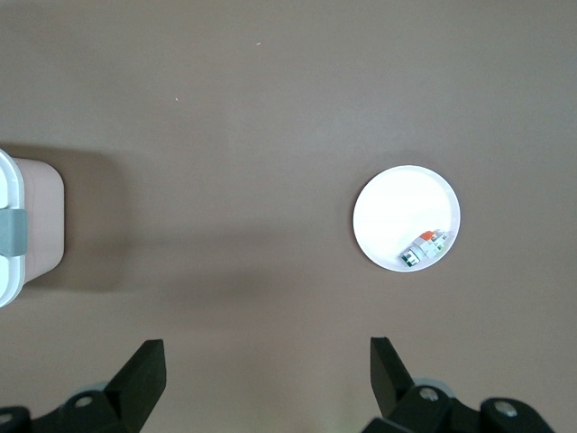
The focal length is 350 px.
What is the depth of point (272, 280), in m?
0.631
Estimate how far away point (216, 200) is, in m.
0.616
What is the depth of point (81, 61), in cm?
59.0
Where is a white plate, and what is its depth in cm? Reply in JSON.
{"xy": [407, 200], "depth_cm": 60.7}
